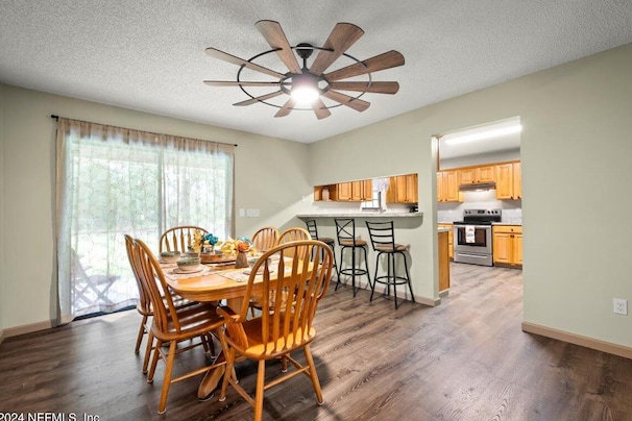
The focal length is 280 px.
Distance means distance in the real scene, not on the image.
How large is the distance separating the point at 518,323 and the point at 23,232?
5.02 m

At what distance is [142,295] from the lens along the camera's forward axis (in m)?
2.09

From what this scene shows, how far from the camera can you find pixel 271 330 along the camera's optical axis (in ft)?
5.29

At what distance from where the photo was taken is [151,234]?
348cm

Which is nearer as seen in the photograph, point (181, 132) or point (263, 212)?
point (181, 132)

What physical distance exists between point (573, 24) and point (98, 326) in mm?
4785

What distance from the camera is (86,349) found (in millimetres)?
2417

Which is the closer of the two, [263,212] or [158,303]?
[158,303]

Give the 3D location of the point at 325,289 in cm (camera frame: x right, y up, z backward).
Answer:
(6, -50, -178)

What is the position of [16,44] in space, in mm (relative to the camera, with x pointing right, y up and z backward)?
(-2213, 1227, -2134)

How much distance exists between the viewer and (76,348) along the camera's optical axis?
8.01 feet

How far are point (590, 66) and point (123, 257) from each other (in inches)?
194

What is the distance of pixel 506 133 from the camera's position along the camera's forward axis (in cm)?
453

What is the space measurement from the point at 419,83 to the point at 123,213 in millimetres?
3542

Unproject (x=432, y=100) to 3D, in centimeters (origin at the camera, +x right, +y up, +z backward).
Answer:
(134, 127, -326)

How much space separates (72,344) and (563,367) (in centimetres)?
401

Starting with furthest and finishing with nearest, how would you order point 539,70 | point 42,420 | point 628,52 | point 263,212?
point 263,212 > point 539,70 > point 628,52 > point 42,420

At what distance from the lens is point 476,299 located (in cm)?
359

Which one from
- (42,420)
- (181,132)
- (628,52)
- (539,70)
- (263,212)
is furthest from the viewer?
(263,212)

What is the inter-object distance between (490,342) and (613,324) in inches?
35.9

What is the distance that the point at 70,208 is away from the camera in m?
3.02

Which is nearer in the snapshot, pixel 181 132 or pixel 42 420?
pixel 42 420

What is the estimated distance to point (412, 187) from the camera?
6048 mm
